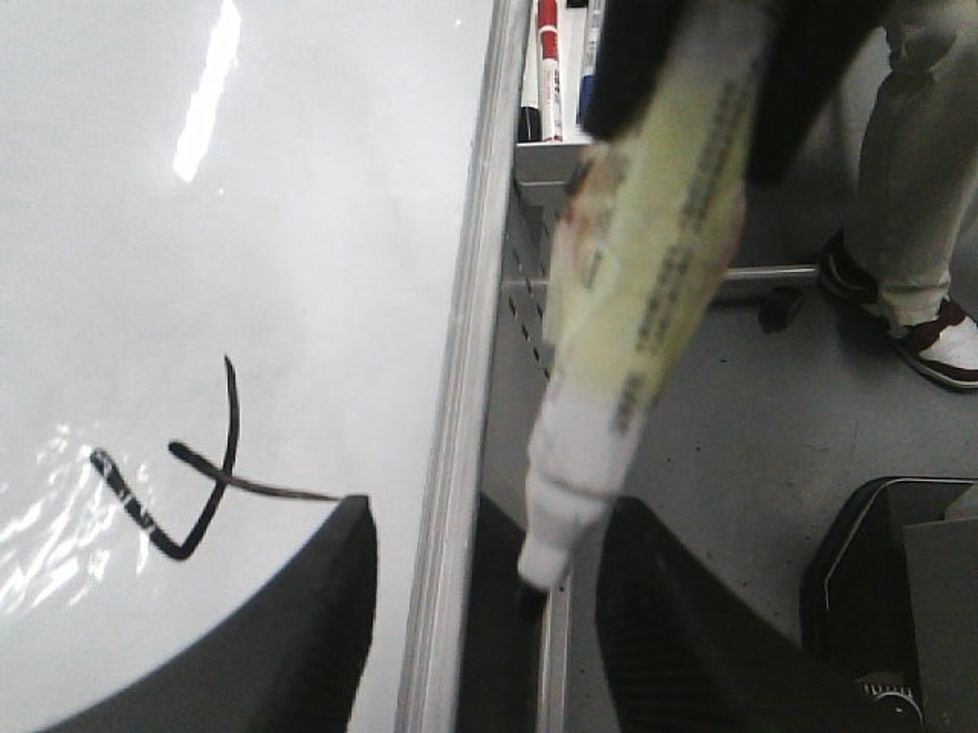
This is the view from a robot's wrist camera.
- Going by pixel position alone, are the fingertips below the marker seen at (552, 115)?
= Yes.
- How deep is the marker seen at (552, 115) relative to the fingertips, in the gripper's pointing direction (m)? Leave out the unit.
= 0.439
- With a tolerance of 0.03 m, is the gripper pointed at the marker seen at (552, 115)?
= No.
